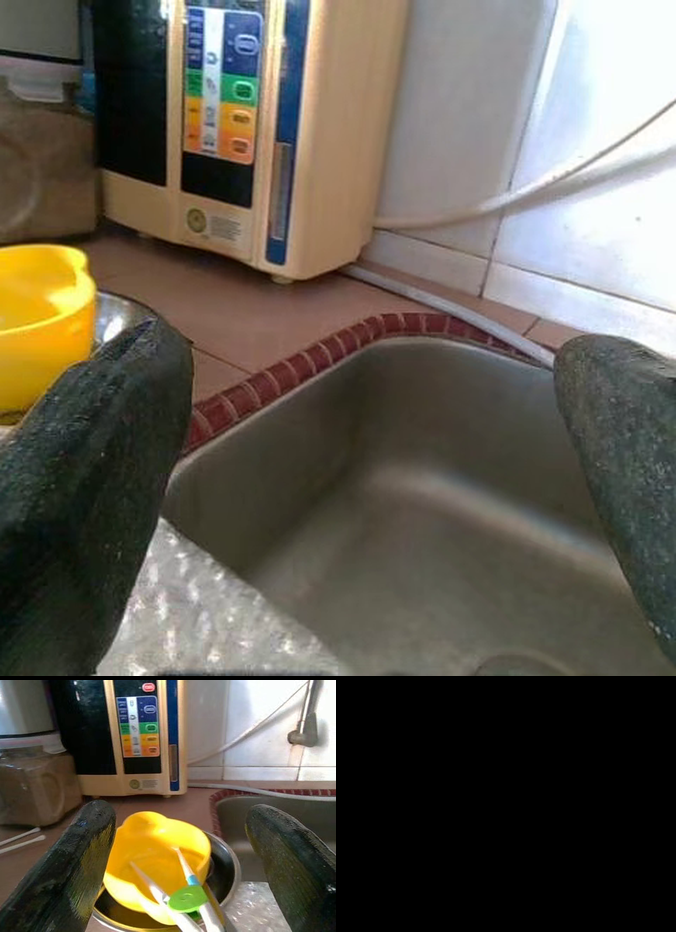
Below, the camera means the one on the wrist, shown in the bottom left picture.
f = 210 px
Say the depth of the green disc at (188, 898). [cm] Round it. 14 cm
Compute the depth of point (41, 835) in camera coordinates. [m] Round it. 0.34 m
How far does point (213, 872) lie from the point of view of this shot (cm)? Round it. 23 cm
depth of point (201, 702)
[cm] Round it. 50 cm
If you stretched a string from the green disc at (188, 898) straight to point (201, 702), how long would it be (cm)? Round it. 48 cm
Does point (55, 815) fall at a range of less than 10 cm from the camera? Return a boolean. false
